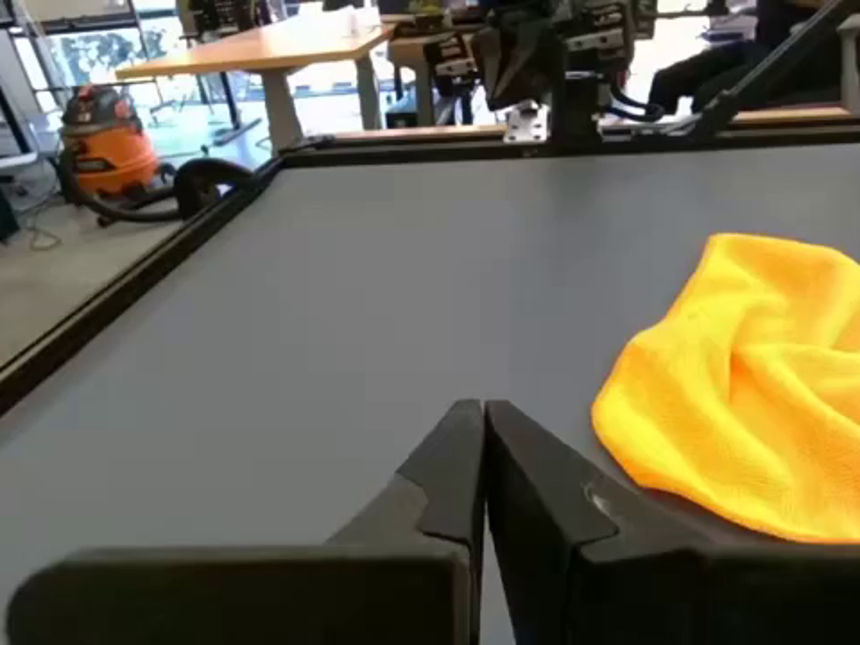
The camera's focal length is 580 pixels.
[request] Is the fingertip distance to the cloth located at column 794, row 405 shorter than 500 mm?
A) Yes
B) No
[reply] A
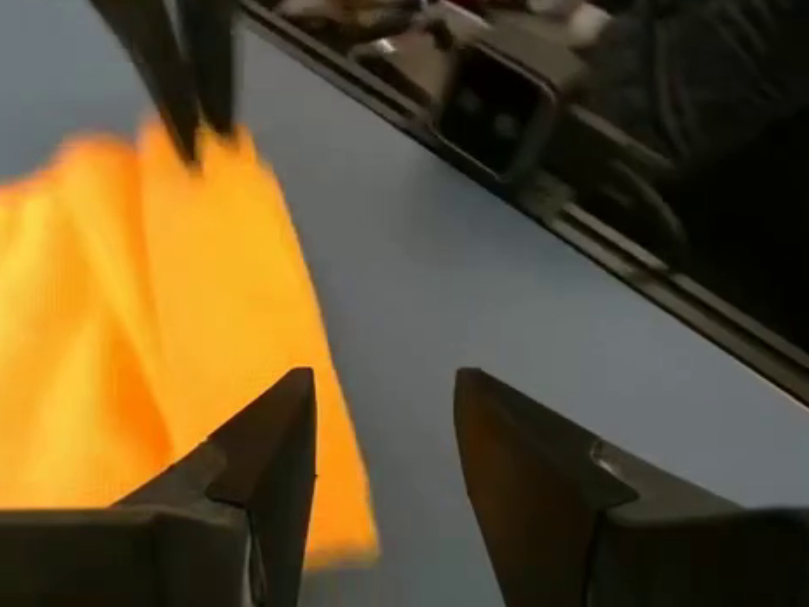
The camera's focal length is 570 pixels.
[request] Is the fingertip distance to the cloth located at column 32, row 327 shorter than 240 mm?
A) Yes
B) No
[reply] A
